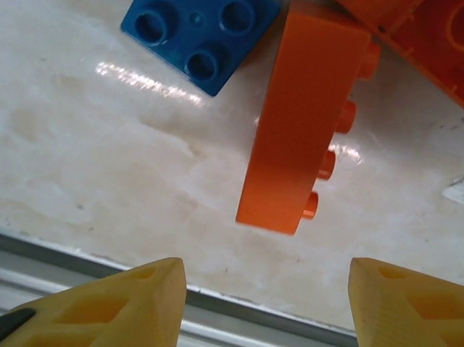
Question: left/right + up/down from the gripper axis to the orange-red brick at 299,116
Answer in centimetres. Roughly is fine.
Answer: right: 1; up: 4

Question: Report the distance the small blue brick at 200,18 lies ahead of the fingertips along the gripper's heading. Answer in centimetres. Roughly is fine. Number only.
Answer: 2

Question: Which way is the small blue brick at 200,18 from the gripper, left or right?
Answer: left

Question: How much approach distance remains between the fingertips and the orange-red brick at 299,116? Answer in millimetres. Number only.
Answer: 9

